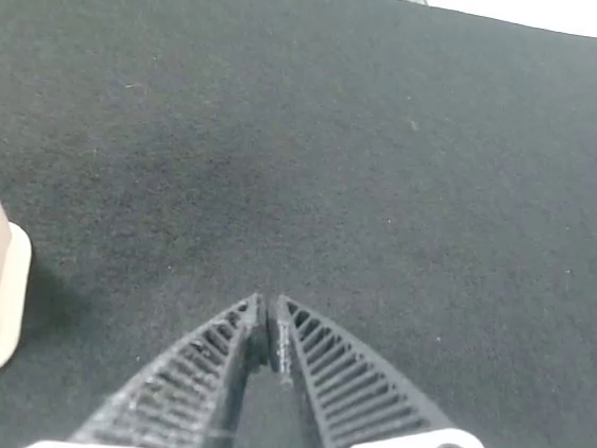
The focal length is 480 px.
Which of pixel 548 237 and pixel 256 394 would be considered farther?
pixel 548 237

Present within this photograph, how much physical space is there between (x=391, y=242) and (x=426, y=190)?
4.1 cm

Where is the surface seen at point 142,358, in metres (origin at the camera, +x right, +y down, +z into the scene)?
(-0.058, 0.050, 0.180)

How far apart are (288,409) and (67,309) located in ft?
0.302

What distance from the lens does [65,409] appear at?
0.544ft

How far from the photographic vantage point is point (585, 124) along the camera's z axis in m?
0.304

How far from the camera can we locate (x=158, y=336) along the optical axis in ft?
0.608

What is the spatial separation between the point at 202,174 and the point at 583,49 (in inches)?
11.91

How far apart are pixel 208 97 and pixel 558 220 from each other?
197mm

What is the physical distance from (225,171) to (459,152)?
0.131m

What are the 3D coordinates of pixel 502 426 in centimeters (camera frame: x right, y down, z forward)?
(7.9, 7.8, 18.7)

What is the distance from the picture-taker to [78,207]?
0.211m

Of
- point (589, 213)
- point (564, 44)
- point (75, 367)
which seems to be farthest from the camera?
point (564, 44)

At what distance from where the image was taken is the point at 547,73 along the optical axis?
1.081 ft

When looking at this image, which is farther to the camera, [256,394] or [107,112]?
[107,112]

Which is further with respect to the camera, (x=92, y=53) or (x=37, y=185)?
(x=92, y=53)

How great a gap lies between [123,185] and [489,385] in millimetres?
180

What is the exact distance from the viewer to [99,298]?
190 mm

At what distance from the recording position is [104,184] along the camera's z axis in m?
0.220

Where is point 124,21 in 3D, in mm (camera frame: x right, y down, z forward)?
(-103, -120, 288)

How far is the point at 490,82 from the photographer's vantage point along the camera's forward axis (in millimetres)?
314

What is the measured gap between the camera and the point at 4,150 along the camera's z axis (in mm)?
222

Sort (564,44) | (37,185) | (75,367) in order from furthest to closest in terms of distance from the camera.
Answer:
(564,44) → (37,185) → (75,367)
